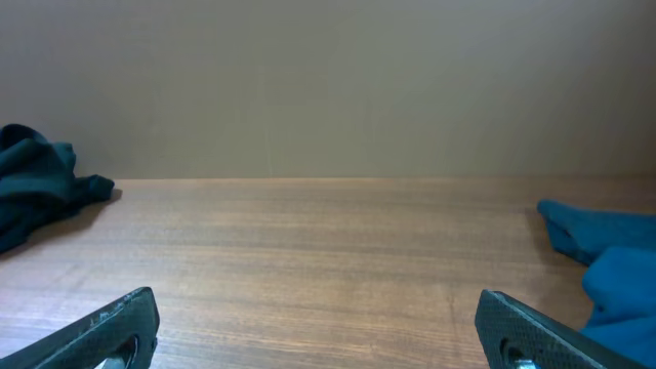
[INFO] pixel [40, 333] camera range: 34.2 cm
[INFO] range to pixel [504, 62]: 50.2 cm
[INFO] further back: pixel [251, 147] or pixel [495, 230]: Pixel [251, 147]
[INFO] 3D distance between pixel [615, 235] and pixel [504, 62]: 29.0 cm
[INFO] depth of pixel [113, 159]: 70.5 cm
